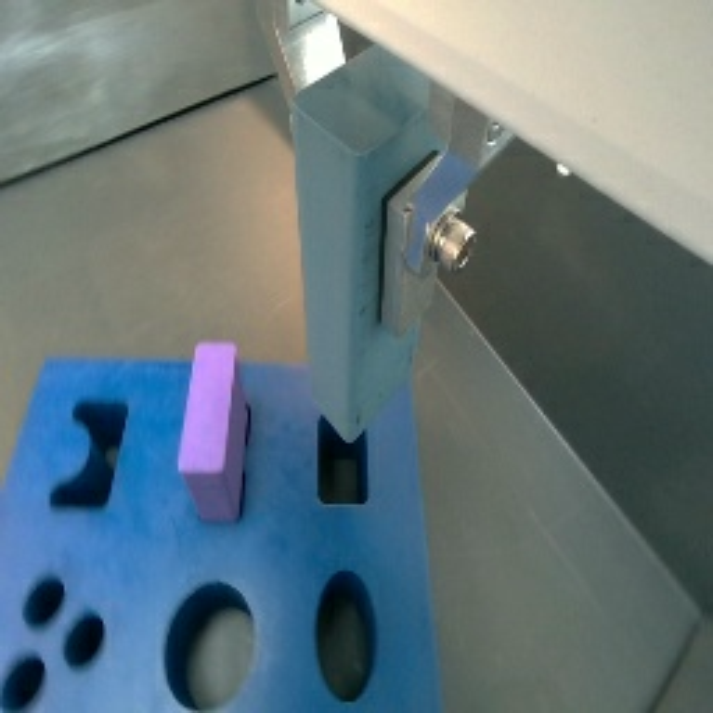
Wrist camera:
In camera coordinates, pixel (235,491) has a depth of 225 millimetres.
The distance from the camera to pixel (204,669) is 244 millimetres.
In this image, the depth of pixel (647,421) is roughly 284 millimetres.
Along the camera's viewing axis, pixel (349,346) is 158 millimetres out.
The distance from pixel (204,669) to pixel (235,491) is 86 millimetres.
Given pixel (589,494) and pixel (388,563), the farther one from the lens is pixel (589,494).
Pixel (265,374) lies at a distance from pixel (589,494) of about 240 millimetres.
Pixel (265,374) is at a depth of 276 millimetres.
